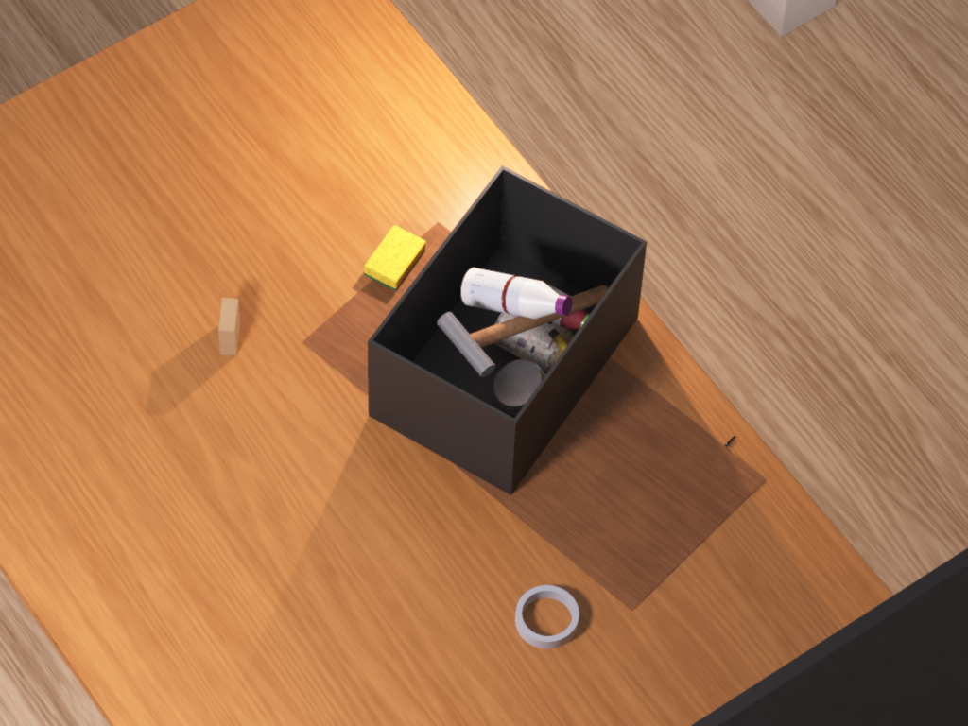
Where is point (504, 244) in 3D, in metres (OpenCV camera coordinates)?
(0.032, -0.189, 5.360)

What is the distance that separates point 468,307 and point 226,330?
39.1 cm

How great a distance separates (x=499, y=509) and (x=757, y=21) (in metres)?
1.76

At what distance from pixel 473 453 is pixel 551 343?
0.23m

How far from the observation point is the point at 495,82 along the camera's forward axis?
6.47 m

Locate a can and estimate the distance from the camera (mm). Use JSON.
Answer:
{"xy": [516, 384], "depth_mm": 5187}

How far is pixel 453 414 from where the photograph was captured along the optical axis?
5045 millimetres

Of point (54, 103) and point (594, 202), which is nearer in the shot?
point (54, 103)

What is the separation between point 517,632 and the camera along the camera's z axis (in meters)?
5.02

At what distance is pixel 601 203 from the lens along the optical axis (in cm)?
633.2

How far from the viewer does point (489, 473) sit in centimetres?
512.6

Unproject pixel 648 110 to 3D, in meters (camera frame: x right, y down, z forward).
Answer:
(0.314, -0.484, 6.447)

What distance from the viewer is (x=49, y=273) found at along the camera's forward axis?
5334mm

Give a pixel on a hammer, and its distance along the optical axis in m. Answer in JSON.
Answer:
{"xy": [505, 330], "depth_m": 5.072}

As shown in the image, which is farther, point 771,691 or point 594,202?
point 594,202

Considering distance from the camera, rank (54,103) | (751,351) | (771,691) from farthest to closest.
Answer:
(751,351) > (54,103) > (771,691)

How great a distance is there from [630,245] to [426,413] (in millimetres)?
407

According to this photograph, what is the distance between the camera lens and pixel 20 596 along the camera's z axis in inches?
198.83

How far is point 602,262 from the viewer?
5232mm
